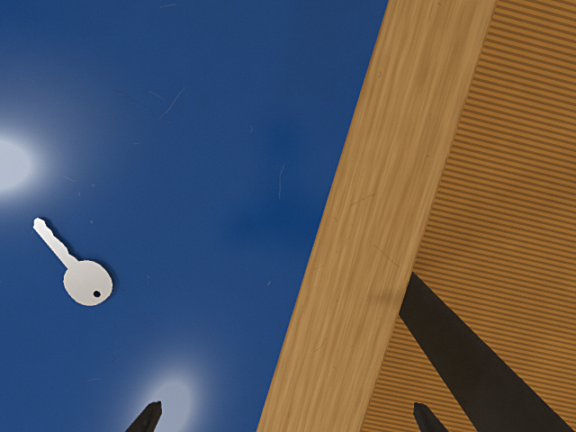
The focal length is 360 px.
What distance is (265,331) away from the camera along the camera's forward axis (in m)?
0.208

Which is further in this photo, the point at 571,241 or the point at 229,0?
the point at 571,241

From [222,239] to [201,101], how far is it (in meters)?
0.073

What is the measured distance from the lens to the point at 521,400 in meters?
0.430

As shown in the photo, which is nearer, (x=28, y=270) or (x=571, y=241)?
(x=28, y=270)

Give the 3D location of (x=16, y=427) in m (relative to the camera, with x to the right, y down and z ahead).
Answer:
(-0.164, 0.128, 0.218)

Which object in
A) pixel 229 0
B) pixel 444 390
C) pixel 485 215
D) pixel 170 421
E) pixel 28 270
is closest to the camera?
pixel 229 0

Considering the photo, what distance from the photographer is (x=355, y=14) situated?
0.574ft

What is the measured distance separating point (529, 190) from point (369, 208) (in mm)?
981

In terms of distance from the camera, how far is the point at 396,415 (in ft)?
3.606

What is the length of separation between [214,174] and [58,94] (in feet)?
0.283

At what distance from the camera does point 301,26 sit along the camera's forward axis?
0.175m

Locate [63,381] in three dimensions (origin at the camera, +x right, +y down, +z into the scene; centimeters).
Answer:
(-13.2, 9.7, 21.2)

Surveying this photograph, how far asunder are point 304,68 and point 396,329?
3.280 feet

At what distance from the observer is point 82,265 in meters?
0.195

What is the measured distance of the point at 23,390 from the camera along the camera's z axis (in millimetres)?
213

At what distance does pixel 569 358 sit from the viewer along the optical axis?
1.069 meters
